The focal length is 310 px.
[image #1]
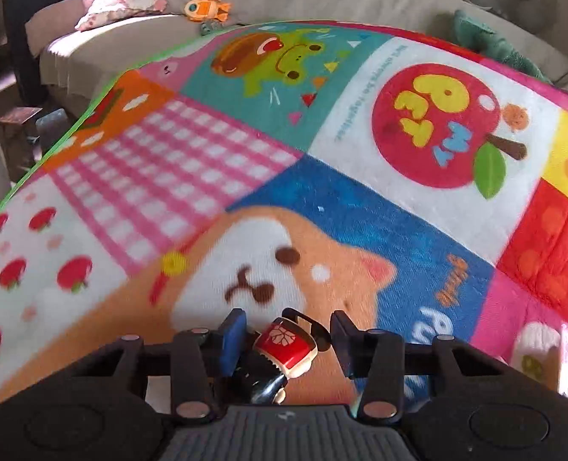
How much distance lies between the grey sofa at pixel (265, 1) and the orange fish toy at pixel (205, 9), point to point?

About 257 mm

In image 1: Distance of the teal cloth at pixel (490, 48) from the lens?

About 541 mm

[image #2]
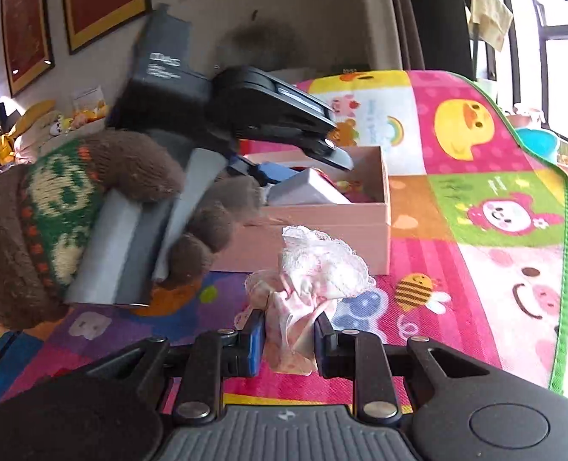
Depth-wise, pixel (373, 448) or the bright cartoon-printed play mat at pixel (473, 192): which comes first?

Pixel (373, 448)

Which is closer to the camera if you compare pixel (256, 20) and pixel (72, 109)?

Pixel (256, 20)

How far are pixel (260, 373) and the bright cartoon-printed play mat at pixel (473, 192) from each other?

About 385 mm

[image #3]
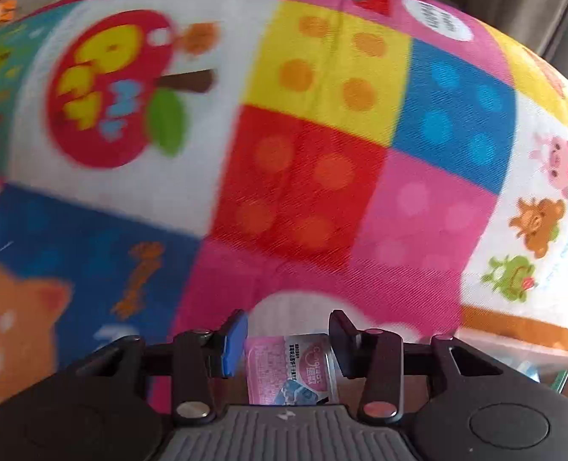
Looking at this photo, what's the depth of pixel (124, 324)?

About 165 mm

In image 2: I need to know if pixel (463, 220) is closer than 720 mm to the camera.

Yes

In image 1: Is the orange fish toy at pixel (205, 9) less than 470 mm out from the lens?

No

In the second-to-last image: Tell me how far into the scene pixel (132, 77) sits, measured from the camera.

About 134 mm

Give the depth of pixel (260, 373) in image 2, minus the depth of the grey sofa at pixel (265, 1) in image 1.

-769 mm

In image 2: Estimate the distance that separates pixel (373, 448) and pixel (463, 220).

About 373 mm

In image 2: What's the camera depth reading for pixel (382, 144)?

About 513 mm

